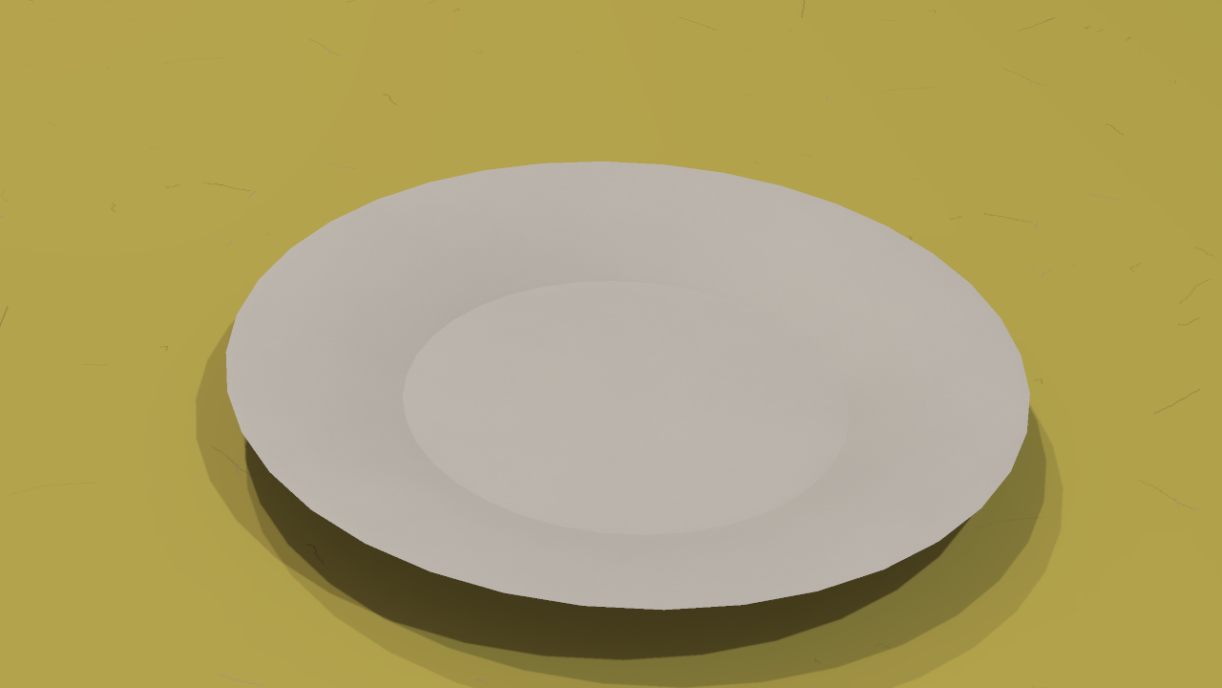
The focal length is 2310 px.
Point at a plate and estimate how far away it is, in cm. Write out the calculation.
Location: (627, 385)
Edges: (226, 364), (1028, 405)
Apparent size = √((1028 - 226)² + (405 - 364)²) = 803 px
True size ≈ 17.0 cm
Depth = focal length · true size / apparent size = 2310 · 17.0 / 803 = 48.9 cm
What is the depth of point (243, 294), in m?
0.542
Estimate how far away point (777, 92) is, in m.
0.644
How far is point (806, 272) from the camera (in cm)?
54.3
